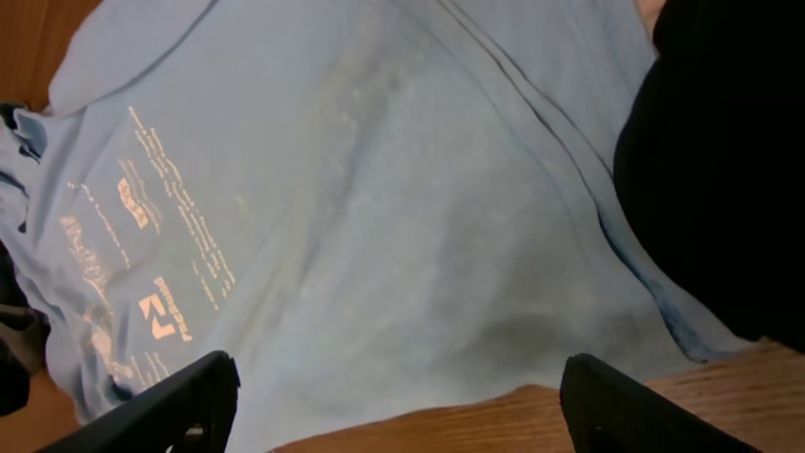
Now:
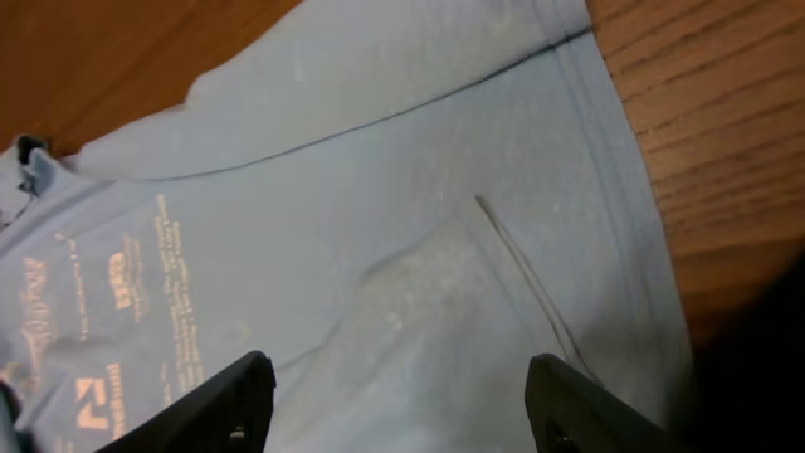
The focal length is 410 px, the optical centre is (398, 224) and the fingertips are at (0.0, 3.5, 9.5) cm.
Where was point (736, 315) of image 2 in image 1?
out of view
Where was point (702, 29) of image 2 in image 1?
out of view
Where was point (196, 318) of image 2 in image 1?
[200, 210]
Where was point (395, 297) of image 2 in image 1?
[343, 98]
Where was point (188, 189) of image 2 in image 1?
[147, 89]
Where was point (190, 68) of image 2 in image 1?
out of view
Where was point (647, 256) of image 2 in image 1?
out of view
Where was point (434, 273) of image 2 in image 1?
[371, 57]
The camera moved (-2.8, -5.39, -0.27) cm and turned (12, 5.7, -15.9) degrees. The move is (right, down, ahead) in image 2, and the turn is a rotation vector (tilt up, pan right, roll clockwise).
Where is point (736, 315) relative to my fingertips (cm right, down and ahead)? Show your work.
Same point in image 1: out of view, so can't triangulate
Depth ~ 12.3 cm
Right of the camera ~ 10.3 cm
Down from the camera ~ 2.8 cm
Offset = (right, down, depth) - fingertips = (10.3, 2.8, 12.3) - (0.0, 3.5, 9.5) = (10.3, -0.7, 2.8) cm
Would closing now pinch that exact spot? no
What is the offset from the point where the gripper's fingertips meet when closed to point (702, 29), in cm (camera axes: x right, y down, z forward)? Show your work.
Same point in image 1: out of view, so can't triangulate
Depth ~ 13.0 cm
Right of the camera ~ 9.8 cm
Down from the camera ~ -6.3 cm
Offset = (right, down, depth) - fingertips = (9.8, -6.3, 13.0) - (0.0, 3.5, 9.5) = (9.8, -9.8, 3.5) cm
Would closing now pinch that exact spot? no
